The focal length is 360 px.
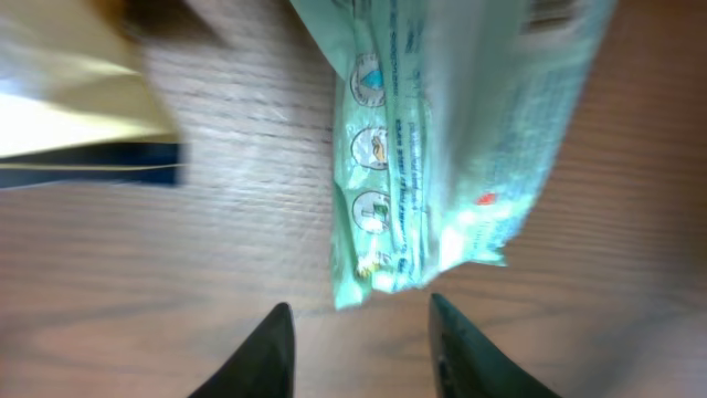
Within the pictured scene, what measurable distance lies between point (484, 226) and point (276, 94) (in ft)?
0.25

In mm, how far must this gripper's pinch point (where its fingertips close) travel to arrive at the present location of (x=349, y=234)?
28

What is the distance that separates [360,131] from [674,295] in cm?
22.3

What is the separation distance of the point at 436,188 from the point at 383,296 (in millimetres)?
90

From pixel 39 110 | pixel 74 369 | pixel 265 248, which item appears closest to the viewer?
pixel 39 110

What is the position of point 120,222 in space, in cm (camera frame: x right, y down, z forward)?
(-8.5, 0.9, 13.1)

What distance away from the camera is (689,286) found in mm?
197

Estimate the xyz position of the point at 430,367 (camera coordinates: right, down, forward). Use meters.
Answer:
(0.051, 0.108, 0.227)

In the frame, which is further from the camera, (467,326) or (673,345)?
(673,345)

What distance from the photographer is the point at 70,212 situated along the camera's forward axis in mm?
126

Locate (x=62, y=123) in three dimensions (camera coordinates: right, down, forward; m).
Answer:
(-0.056, -0.014, 0.069)

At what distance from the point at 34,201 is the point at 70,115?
7.7 cm

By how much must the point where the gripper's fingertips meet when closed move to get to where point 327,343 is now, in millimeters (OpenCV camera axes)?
(-12, 45, 102)

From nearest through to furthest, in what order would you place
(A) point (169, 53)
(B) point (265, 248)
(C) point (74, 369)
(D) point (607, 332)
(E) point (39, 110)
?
(E) point (39, 110) < (A) point (169, 53) < (B) point (265, 248) < (C) point (74, 369) < (D) point (607, 332)

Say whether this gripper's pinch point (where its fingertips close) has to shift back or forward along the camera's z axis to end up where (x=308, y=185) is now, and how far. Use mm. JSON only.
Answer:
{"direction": "forward", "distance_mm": 34}

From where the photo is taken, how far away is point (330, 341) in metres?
0.20

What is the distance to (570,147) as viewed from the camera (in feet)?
0.42

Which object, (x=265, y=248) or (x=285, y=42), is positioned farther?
(x=265, y=248)

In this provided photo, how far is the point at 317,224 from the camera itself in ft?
0.46

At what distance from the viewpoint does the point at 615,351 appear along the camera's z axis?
23.8 centimetres

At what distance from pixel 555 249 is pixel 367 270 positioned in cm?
10.3

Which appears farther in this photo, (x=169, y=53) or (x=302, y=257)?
(x=302, y=257)

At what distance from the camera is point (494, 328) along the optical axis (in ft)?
0.67

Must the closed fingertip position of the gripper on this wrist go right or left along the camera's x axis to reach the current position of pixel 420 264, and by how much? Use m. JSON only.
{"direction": "right", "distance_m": 0.023}

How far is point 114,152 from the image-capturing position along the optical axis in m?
0.08

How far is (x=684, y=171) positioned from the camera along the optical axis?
0.467ft

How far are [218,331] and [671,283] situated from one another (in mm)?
242
